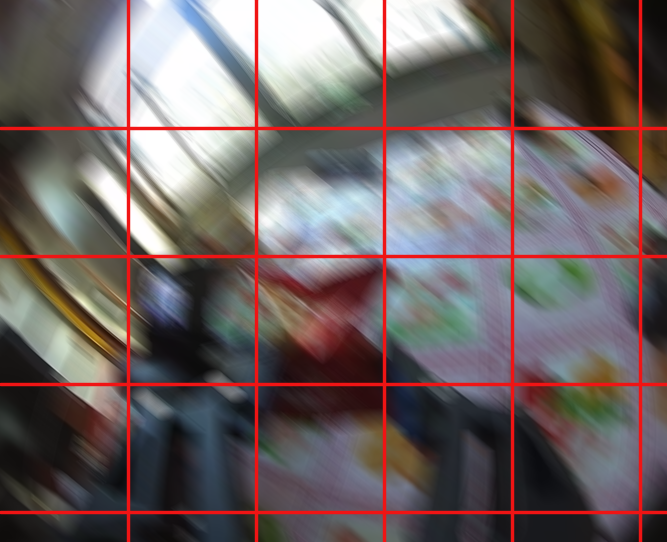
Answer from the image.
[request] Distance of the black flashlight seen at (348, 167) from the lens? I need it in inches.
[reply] 20.0 inches
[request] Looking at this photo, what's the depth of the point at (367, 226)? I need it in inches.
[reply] 14.3 inches
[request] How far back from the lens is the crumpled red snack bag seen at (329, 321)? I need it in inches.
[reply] 4.1 inches
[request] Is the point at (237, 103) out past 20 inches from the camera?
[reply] yes
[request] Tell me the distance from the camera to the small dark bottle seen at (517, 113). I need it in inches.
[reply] 11.1 inches
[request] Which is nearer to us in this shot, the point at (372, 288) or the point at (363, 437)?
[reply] the point at (372, 288)
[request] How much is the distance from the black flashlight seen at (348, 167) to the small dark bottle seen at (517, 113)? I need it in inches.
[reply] 14.3 inches
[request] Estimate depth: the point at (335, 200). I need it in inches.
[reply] 18.2 inches
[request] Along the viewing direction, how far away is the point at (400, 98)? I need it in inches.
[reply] 35.0 inches
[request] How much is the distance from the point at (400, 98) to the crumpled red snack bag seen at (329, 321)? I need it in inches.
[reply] 45.2 inches
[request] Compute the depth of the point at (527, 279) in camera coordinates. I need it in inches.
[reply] 6.9 inches
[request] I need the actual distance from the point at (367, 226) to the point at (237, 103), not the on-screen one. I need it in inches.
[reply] 58.7 inches
